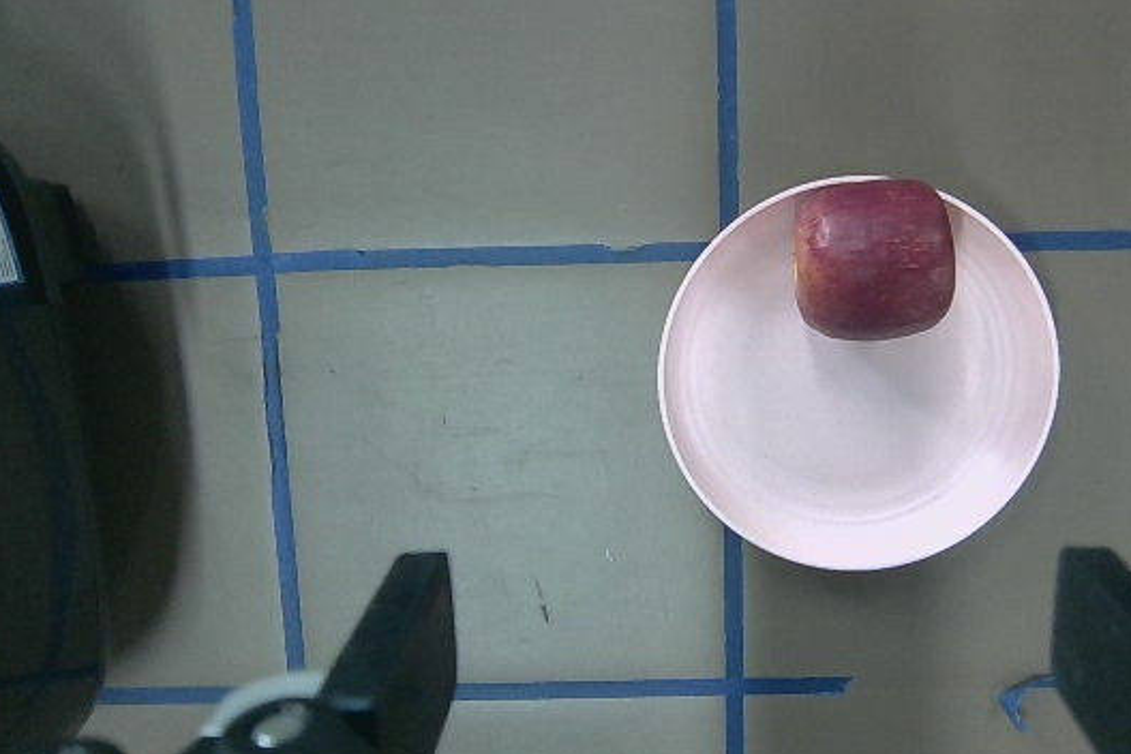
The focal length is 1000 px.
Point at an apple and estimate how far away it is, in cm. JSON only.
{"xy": [872, 240], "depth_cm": 43.6}
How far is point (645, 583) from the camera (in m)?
0.539
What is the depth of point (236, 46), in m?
0.498
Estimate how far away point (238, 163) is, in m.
0.507
